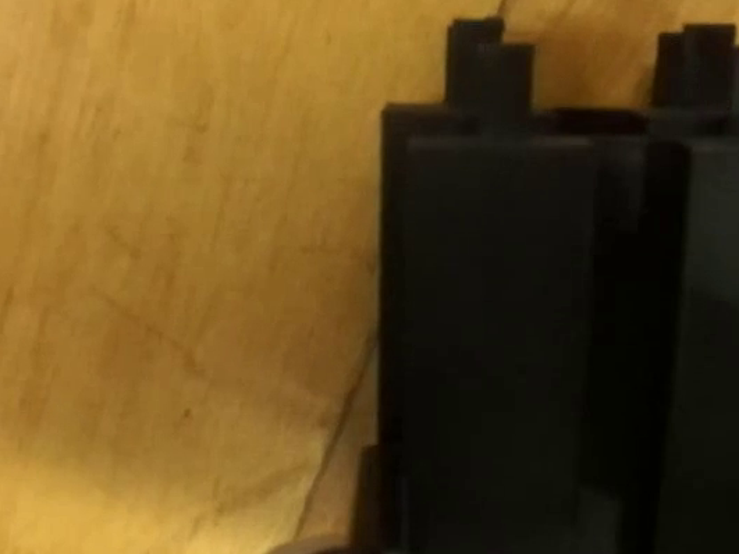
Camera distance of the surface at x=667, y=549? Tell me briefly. The surface at x=667, y=549 sits about 14.3 centimetres away.
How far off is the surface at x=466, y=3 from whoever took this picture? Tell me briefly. 18.8 centimetres from the camera.
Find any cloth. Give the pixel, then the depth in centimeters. I can't see the cloth here.
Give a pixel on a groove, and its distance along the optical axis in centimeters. x=631, y=315, 14.3 centimetres
